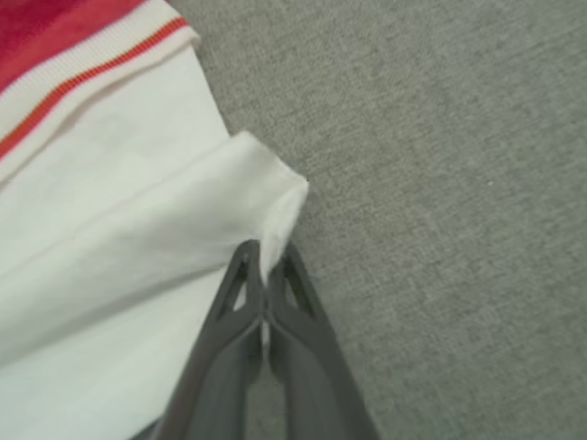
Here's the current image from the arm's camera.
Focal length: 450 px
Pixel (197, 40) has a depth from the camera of 5 in.
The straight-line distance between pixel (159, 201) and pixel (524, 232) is 3 in.
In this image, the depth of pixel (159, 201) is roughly 4 in.
